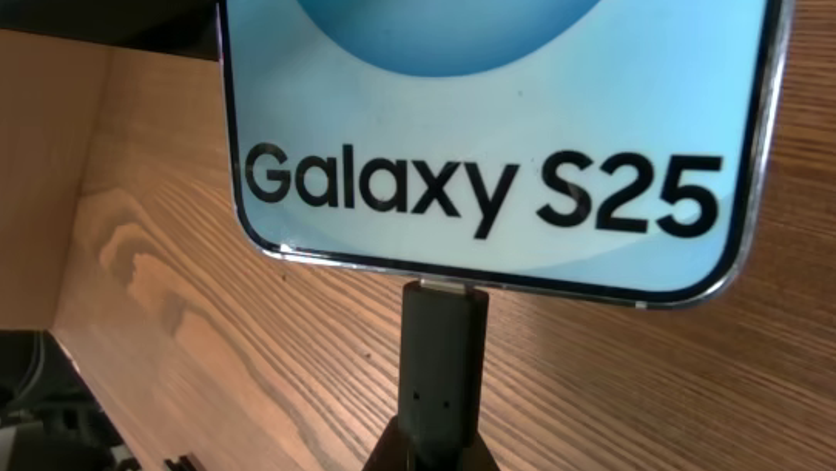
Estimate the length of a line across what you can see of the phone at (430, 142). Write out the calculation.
Actual span ≈ 7.0 cm
Edge pixels: (229, 142), (770, 142)
Span in the image = 770 - 229 = 541 px
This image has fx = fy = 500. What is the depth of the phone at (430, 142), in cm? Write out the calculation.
Distance from the camera = focal length × actual span / span in the image = 500 × 7.0 / 541 = 6.5 cm
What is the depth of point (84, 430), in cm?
167.9
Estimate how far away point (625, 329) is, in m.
0.225
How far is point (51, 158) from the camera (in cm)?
62.3
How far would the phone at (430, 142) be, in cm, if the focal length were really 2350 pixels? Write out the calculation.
Distance from the camera = focal length × actual span / span in the image = 2350 × 7.0 / 541 = 30.4 cm
